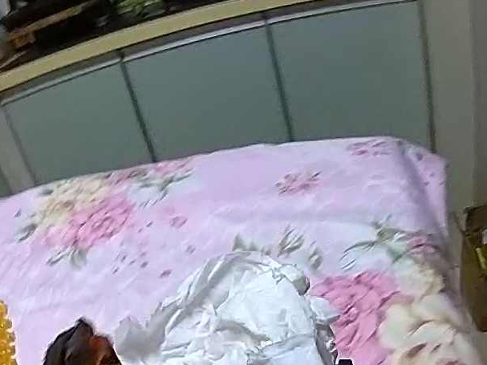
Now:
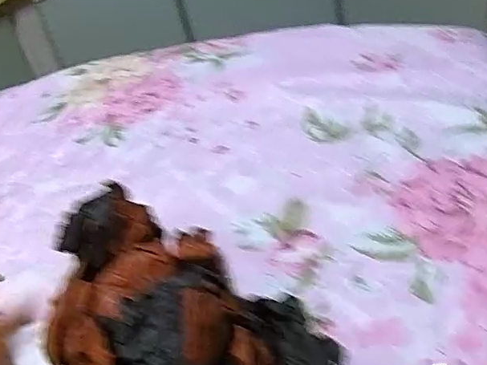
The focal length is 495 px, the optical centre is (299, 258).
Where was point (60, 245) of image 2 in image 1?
[43, 363]
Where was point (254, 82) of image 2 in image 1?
[194, 207]
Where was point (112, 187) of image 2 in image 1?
[82, 324]
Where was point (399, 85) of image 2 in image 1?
[313, 206]
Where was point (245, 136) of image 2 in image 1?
[185, 261]
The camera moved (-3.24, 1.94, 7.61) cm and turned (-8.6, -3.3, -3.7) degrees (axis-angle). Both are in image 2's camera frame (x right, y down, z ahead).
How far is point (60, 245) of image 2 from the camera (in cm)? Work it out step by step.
Same point in image 1: (43, 363)
Lens distortion: too large to triangulate
Estimated depth ≈ 18.8 cm
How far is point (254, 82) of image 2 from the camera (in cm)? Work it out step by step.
Same point in image 1: (194, 207)
Lens distortion: too large to triangulate
Estimated depth ≈ 38.5 cm
